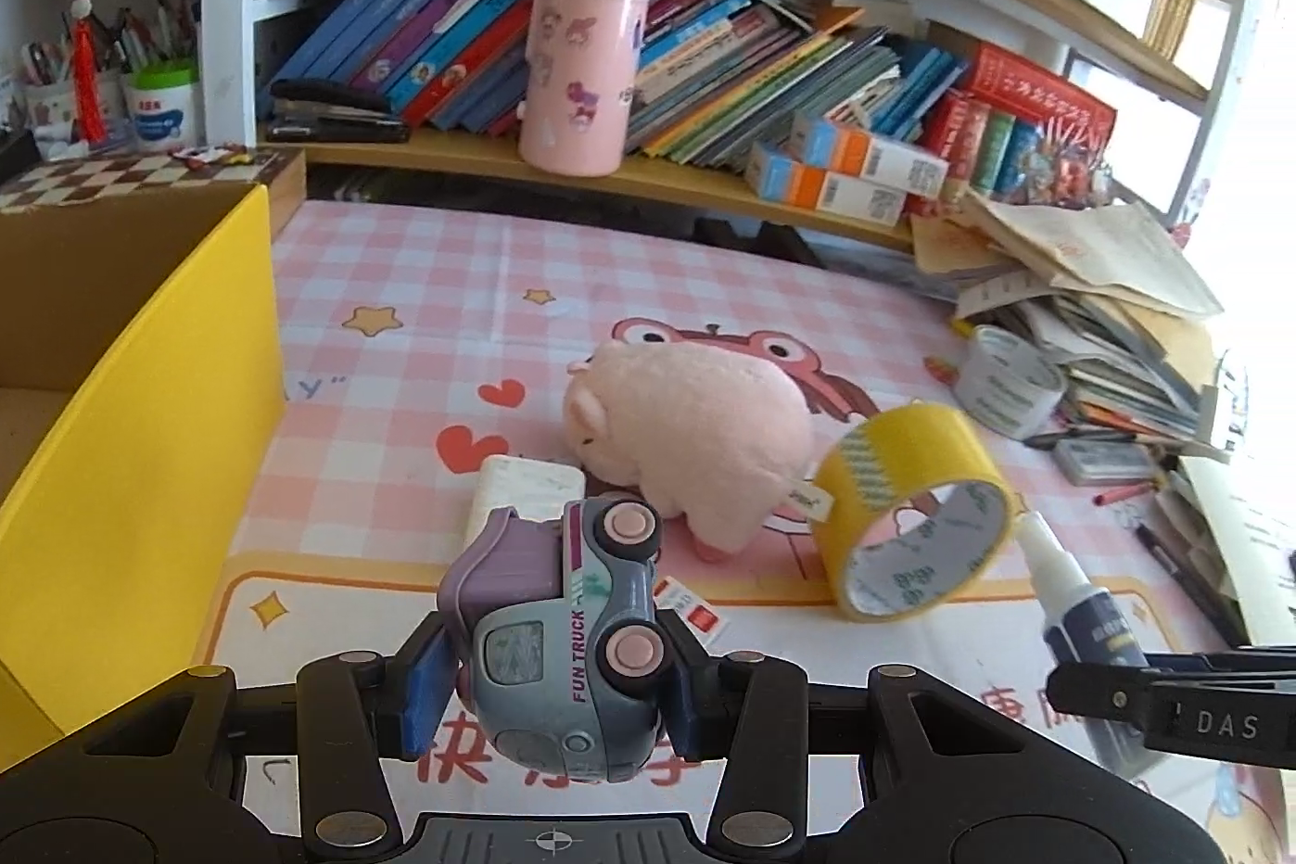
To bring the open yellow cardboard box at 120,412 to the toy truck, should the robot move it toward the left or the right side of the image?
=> right
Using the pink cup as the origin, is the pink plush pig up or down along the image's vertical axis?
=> down
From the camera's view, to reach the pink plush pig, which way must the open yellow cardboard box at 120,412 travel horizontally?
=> right
